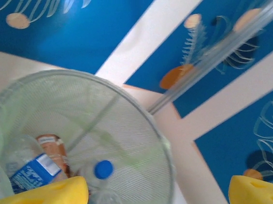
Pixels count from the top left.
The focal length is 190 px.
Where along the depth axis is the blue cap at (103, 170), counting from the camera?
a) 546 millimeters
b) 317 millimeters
b
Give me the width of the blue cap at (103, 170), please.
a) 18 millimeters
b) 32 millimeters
b
